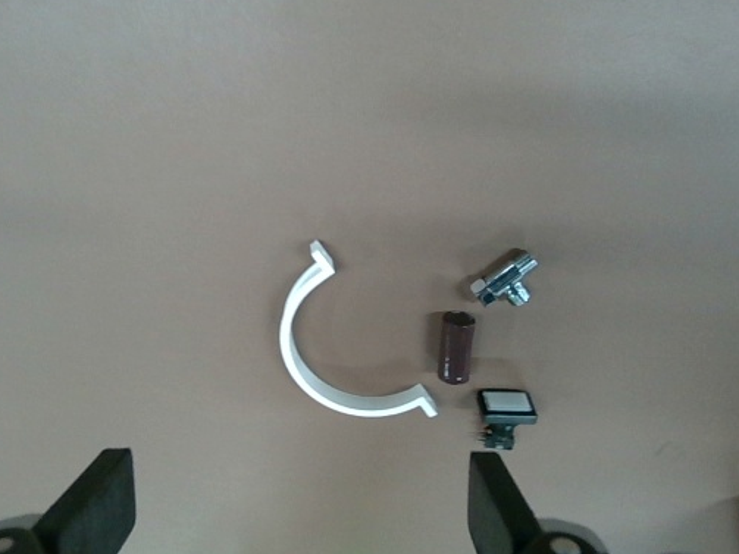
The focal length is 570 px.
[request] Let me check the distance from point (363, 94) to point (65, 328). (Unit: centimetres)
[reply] 34.8
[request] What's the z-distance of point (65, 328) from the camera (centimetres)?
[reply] 51.8
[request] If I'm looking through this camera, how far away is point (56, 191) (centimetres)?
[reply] 47.0
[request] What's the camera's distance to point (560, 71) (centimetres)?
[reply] 45.2
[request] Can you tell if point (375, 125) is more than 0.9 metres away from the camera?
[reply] nope
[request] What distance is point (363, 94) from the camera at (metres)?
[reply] 0.452
